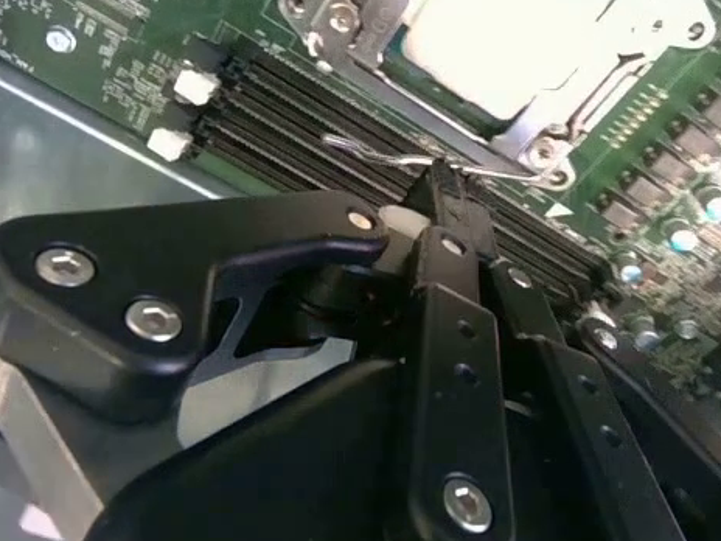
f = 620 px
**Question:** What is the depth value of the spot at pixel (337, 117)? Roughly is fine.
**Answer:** about 0.18 metres

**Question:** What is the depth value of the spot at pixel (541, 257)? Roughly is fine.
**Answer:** about 0.21 metres

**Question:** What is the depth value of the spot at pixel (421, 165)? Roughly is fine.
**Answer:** about 0.19 metres

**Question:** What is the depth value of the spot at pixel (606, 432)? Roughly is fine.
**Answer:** about 0.08 metres

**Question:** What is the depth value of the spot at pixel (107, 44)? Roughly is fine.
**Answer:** about 0.18 metres

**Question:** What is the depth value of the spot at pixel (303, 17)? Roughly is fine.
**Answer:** about 0.17 metres

